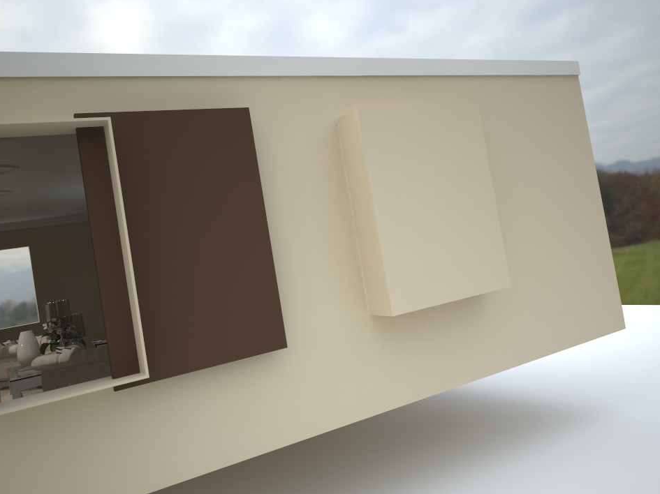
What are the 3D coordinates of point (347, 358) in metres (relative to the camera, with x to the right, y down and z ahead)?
(0.11, 0.73, 4.08)

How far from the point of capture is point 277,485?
17.1 feet

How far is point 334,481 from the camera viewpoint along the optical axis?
5083mm

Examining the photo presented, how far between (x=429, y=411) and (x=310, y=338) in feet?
9.88

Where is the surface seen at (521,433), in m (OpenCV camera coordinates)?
(1.65, 1.60, 5.41)

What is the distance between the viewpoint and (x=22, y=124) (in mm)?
3030

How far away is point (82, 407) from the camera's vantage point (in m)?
3.30

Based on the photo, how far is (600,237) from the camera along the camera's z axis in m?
5.40

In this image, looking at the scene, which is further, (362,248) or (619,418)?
(619,418)

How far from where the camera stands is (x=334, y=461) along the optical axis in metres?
5.52

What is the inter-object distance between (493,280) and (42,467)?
298 cm

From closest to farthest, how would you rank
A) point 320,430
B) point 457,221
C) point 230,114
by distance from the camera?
point 230,114 < point 320,430 < point 457,221

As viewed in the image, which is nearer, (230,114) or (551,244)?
(230,114)

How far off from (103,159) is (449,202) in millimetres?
2245

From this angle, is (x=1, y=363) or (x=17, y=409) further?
(x=1, y=363)

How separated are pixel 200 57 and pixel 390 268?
1.77m

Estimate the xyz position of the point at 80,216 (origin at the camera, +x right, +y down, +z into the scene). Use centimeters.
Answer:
(-453, -56, 1129)

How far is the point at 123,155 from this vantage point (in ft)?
11.0

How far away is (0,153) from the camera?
5416 mm

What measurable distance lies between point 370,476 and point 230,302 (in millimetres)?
2285

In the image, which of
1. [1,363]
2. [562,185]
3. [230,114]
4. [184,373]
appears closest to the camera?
[184,373]

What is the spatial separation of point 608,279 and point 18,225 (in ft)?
31.3

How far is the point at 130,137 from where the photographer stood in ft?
11.1
